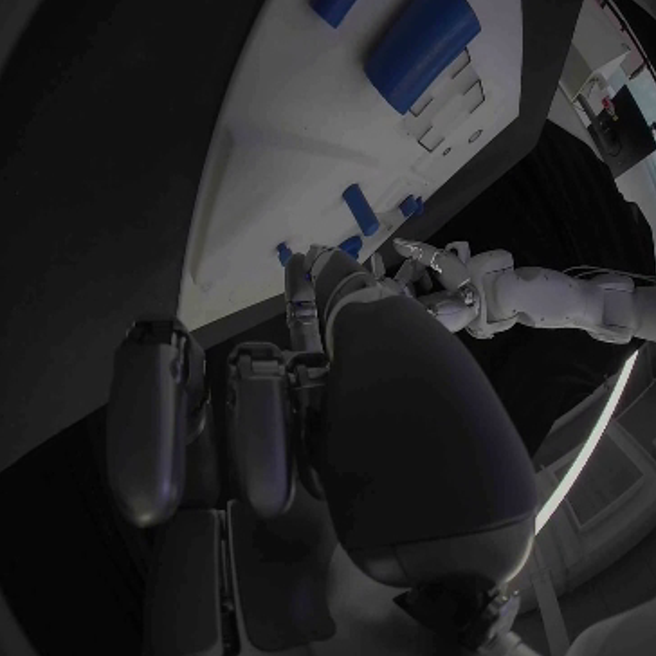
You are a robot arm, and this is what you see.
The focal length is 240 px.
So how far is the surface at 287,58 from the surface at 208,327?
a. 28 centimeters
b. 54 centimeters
a. 28 centimeters
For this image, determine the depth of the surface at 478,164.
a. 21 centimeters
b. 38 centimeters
b. 38 centimeters
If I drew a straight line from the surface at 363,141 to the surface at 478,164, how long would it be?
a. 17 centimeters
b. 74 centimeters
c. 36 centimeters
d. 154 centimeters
c. 36 centimeters
